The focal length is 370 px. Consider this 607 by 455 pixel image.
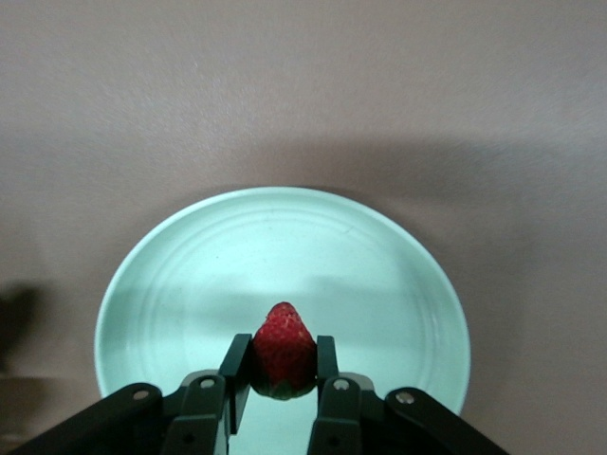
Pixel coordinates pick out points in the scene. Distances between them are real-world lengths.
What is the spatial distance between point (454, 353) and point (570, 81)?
0.152 metres

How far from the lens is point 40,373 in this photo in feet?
0.748

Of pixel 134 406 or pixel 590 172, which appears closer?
pixel 134 406

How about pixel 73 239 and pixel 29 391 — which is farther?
pixel 29 391

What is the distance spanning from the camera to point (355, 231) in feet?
0.638

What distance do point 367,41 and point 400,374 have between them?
184 millimetres

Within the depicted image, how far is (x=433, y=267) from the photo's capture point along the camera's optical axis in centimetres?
18.0

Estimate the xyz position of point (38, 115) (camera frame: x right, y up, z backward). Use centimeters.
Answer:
(-14.2, 6.2, -19.2)

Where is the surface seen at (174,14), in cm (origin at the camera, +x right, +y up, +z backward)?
(-6.5, 10.8, -18.1)

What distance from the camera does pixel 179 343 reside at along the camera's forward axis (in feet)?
0.698

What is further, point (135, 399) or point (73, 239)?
point (73, 239)

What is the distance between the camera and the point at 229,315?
0.694 ft

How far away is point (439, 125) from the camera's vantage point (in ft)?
0.627

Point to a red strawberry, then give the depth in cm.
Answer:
(282,342), 14.6 cm

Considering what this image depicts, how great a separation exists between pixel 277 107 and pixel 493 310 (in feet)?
0.552

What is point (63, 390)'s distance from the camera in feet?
0.756

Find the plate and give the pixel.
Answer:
(284, 247)

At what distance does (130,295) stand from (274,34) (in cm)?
15.4

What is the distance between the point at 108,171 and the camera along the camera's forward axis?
198 mm
